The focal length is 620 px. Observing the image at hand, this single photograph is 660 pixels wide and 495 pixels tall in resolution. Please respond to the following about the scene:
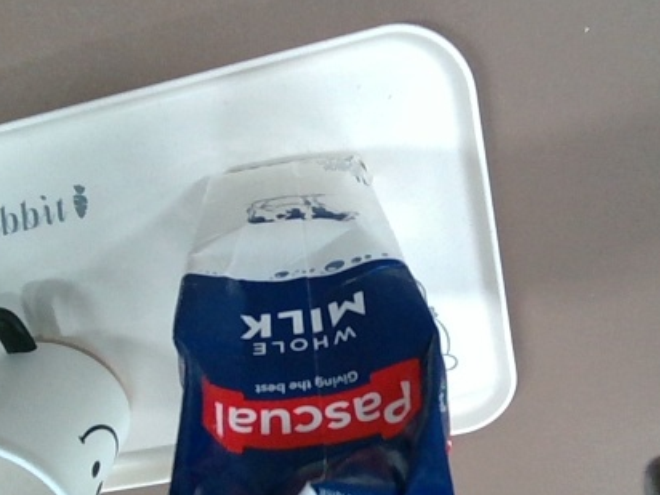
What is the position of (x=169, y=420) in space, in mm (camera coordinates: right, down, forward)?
(-94, 101, 361)

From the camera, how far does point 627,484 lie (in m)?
0.370

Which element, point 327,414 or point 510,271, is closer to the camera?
point 327,414

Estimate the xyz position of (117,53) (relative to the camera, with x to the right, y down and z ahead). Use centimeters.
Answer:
(-9.3, -8.5, 28.0)

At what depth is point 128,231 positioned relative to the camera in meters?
0.310

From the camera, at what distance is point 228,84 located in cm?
27.8

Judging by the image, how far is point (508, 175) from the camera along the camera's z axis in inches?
11.56

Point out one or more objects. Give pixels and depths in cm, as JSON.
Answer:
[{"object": "milk", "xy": [311, 393], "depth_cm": 13.5}]

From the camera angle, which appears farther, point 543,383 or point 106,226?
point 543,383

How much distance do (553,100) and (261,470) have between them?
0.223 metres

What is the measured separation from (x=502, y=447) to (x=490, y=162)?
0.177 m

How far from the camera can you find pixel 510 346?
0.323m

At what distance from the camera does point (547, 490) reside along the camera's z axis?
376mm

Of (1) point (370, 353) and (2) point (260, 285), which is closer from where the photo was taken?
(1) point (370, 353)

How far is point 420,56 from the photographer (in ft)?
0.879

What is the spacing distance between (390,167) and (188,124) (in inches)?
3.70

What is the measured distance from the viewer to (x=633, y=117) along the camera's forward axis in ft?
0.914

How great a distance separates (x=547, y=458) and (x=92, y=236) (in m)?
0.288
